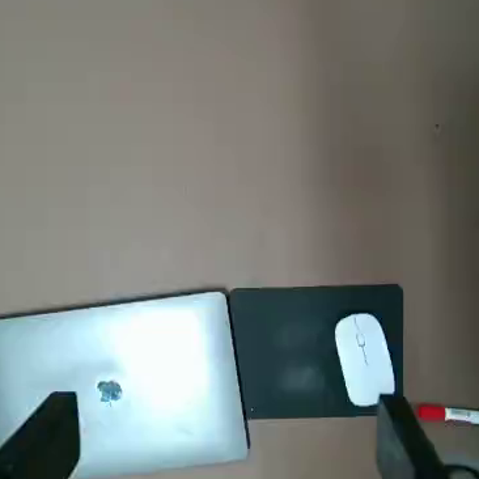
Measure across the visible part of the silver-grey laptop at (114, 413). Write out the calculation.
Real size ~ 20.8 cm
Edge pixels: (101, 307), (122, 473)
Size in the image = sqrt((122 - 101)**2 + (473 - 307)**2) = 167 px
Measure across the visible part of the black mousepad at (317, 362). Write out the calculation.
Real size ~ 16.2 cm
Edge pixels: (315, 286), (319, 417)
Size in the image = sqrt((319 - 315)**2 + (417 - 286)**2) = 131 px
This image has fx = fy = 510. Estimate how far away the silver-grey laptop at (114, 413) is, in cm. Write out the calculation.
Distance = focal length * real size / size in the image = 510 * 20.8 / 167 = 63.5 cm
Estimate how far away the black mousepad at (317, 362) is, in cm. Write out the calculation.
Distance = focal length * real size / size in the image = 510 * 16.2 / 131 = 63.1 cm
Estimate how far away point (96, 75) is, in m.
0.582
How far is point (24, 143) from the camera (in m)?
0.589
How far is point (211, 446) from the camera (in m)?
0.616
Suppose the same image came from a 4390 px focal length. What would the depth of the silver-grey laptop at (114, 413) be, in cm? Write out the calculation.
Distance = focal length * real size / size in the image = 4390 * 20.8 / 167 = 546.8 cm
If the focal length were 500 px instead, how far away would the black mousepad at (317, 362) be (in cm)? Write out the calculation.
Distance = focal length * real size / size in the image = 500 * 16.2 / 131 = 61.8 cm
